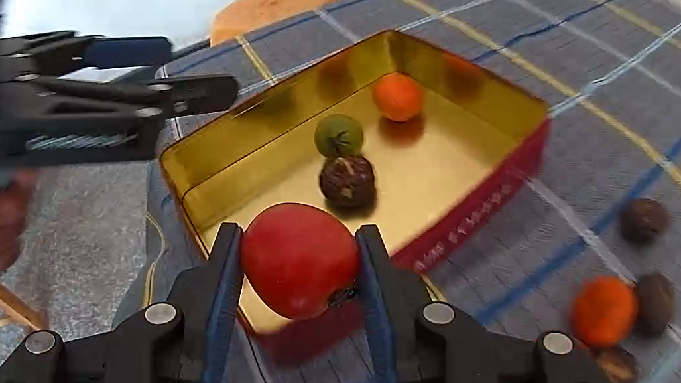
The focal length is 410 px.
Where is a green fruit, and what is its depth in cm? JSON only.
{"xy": [339, 135], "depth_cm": 29.3}
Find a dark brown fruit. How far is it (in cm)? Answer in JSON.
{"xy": [346, 182], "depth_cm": 26.9}
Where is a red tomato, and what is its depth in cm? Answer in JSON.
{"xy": [302, 259], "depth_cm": 10.5}
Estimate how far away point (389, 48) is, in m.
0.362
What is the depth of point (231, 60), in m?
0.484
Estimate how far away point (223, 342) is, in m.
0.081
